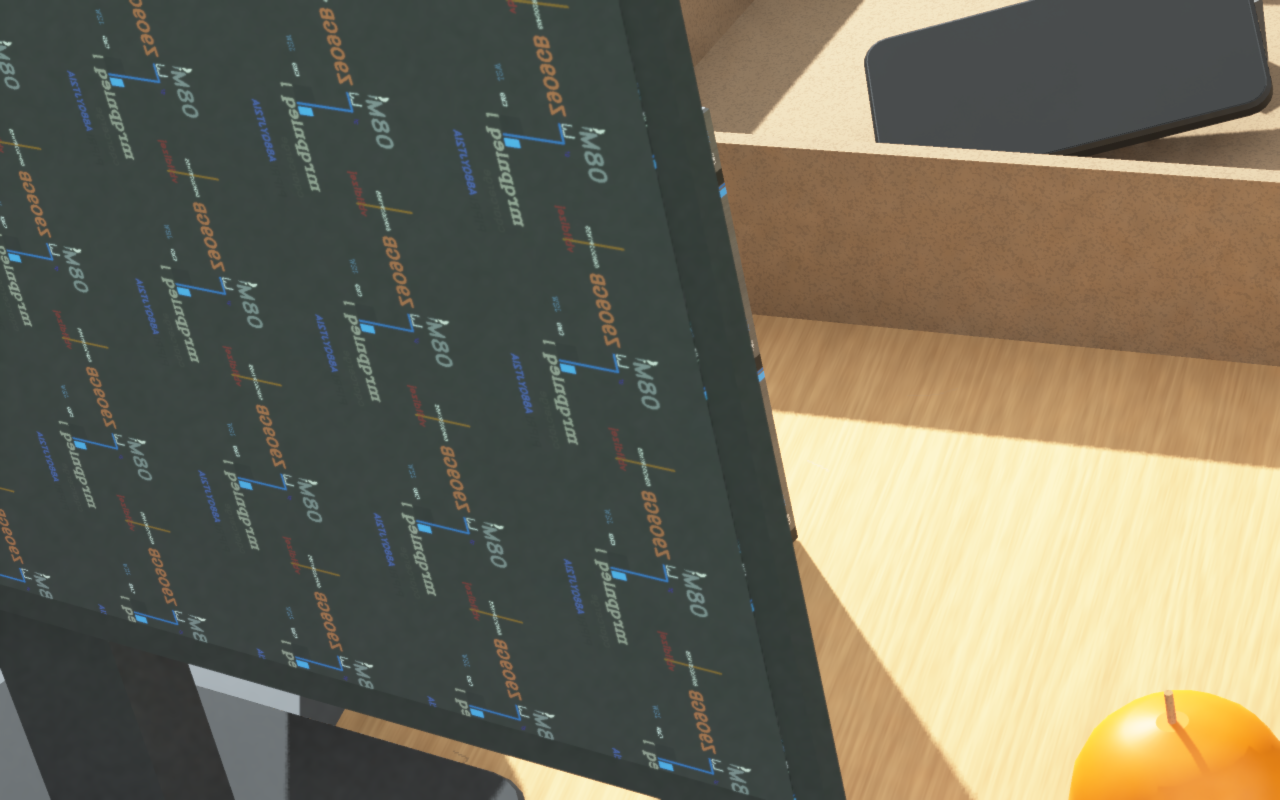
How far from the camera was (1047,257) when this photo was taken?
3.705ft

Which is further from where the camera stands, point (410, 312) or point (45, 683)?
point (45, 683)

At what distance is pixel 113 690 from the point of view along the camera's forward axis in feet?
3.076

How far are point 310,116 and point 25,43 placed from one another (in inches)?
3.48

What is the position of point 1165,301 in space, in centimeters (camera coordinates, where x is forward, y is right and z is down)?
(111.7, 18.4, -3.4)

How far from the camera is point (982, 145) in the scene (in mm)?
1241

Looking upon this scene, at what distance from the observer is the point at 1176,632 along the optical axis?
3.279 ft

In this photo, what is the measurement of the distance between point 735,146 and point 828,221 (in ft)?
0.143

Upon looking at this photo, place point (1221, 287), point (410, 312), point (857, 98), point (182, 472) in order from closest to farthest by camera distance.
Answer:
point (410, 312), point (182, 472), point (1221, 287), point (857, 98)

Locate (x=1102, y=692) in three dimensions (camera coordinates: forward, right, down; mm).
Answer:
(982, 142, 90)

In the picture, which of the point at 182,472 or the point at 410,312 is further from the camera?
the point at 182,472

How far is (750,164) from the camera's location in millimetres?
1167

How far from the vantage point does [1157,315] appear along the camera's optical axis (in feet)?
3.681

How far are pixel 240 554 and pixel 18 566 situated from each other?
0.098 m

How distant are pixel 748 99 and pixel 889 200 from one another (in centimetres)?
21.2

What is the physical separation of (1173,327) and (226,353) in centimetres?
43.7

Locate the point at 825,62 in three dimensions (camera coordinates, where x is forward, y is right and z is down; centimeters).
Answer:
(136.2, 7.9, -14.4)

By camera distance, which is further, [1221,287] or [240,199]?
[1221,287]

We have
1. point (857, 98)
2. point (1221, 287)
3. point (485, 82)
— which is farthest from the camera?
point (857, 98)

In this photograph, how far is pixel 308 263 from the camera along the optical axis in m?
0.758

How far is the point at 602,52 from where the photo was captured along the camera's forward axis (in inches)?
26.14

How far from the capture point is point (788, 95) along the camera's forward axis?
1.343 meters

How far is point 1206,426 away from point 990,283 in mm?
103
